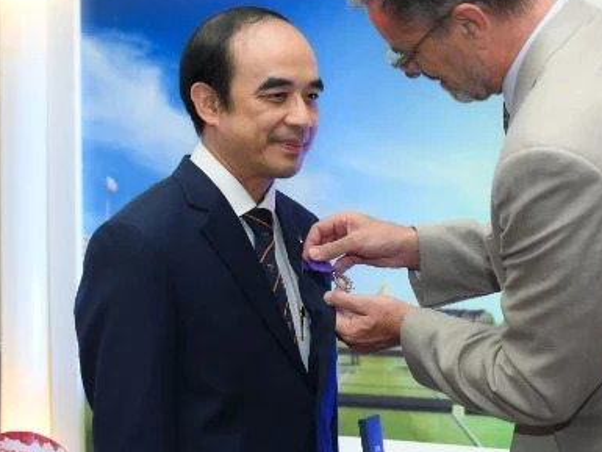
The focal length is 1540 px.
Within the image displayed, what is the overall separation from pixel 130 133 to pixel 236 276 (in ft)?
10.3

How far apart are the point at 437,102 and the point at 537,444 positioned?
10.4ft

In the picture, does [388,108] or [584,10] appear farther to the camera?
[388,108]

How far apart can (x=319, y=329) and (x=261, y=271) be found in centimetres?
15

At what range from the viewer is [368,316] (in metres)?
2.01

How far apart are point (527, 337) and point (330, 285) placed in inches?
29.3

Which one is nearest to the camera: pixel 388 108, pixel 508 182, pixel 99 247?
pixel 508 182

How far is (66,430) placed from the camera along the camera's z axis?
205 inches

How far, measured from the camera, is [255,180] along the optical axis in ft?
7.48

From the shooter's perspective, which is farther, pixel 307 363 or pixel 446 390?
pixel 307 363

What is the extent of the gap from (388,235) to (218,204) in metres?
0.25

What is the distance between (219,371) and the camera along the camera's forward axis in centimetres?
213

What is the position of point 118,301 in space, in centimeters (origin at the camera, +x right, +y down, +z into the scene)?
(-24, 10, 208)

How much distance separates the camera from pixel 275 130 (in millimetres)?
2244

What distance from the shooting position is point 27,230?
5111 mm

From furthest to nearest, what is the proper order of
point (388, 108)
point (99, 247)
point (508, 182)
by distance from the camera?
point (388, 108) > point (99, 247) > point (508, 182)

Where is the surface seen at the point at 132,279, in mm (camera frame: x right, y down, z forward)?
(-224, 71, 2081)

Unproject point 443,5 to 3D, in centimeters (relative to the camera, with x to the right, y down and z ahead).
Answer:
(17, -26, 179)

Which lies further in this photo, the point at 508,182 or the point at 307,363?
the point at 307,363

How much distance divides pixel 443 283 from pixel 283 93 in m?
0.37

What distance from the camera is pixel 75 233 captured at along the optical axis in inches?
204

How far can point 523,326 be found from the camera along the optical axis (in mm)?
1743

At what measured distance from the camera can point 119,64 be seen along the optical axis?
5.24m
